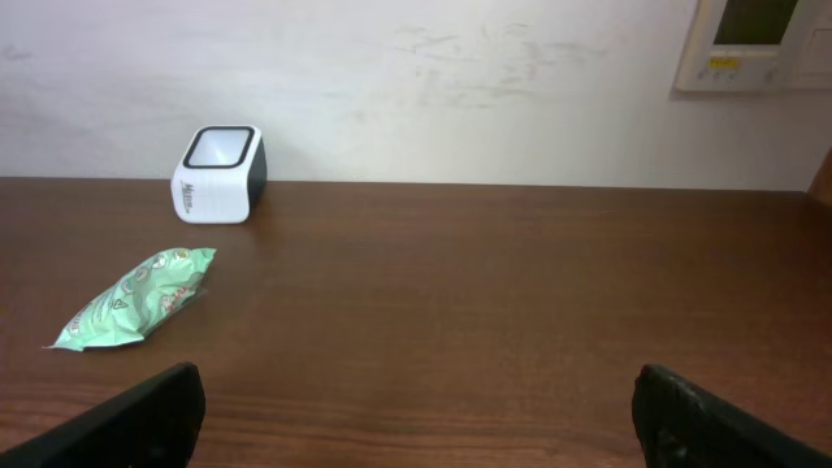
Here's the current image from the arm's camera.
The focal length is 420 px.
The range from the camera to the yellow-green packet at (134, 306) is 13 inches.
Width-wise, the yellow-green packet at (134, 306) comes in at 2 inches.
